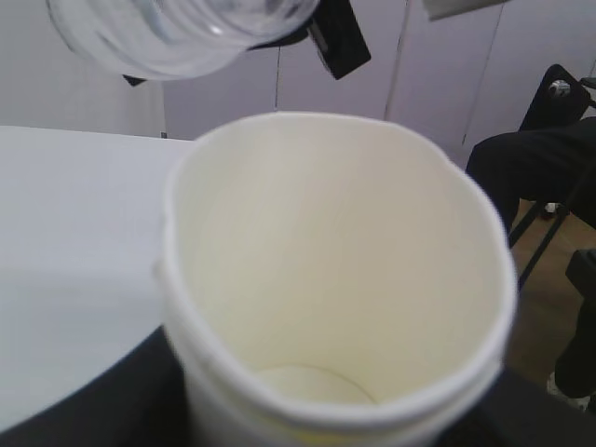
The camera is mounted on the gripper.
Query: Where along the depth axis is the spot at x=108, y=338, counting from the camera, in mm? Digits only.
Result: 273
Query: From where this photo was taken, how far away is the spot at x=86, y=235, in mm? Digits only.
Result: 361
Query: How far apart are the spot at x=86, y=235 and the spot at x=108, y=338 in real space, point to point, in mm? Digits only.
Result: 118
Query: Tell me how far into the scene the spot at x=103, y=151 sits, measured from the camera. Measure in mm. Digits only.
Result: 501
